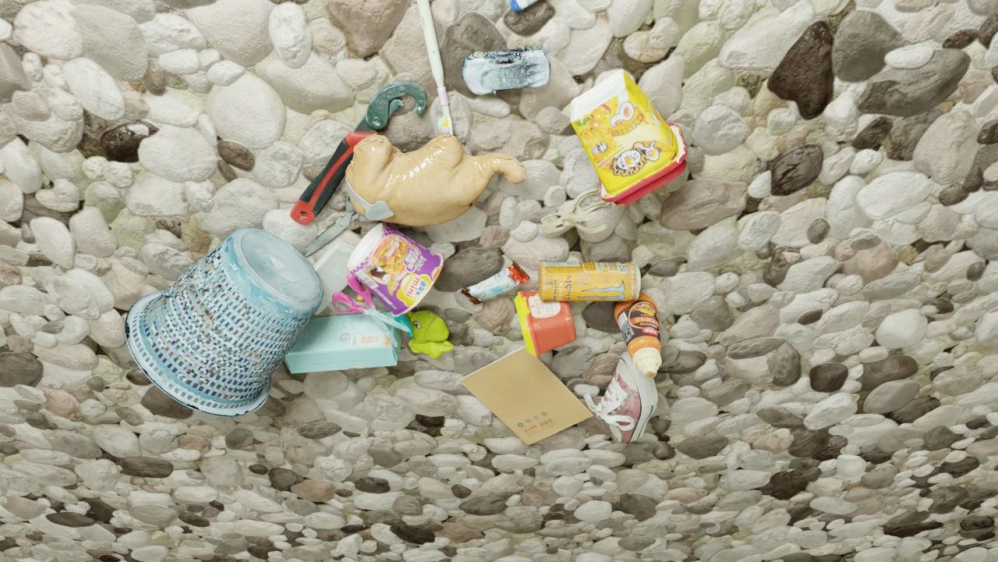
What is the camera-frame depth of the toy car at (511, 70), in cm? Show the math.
Edges: (462, 75), (549, 63)
Real span across the line of sight ≈ 10.4 cm
Span in pixels = √((549 - 462)² + (75 - 63)²) = 88 px
Focal length ≈ 720 px
Distance from the camera = focal length · real span / span in pixels = 720 · 10.4 / 88 = 85.1 cm
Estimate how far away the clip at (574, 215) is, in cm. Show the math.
Edges: (541, 231), (599, 194)
Real span across the line of sight ≈ 9.5 cm
Span in pixels = √((599 - 541)² + (231 - 194)²) = 69 px
Distance from the camera = focal length · real span / span in pixels = 720 · 9.5 / 69 = 99.1 cm
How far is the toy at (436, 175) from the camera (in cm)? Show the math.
Edges: (345, 177), (526, 177)
Real span across the line of sight ≈ 23.2 cm
Span in pixels = 526 - 345 = 181 px
Distance from the camera = focal length · real span / span in pixels = 720 · 23.2 / 181 = 92.3 cm
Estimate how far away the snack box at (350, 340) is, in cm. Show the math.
Edges: (285, 355), (400, 346)
Real span across the line of sight ≈ 18.1 cm
Span in pixels = √((400 - 285)² + (355 - 346)²) = 115 px
Distance from the camera = focal length · real span / span in pixels = 720 · 18.1 / 115 = 113.3 cm
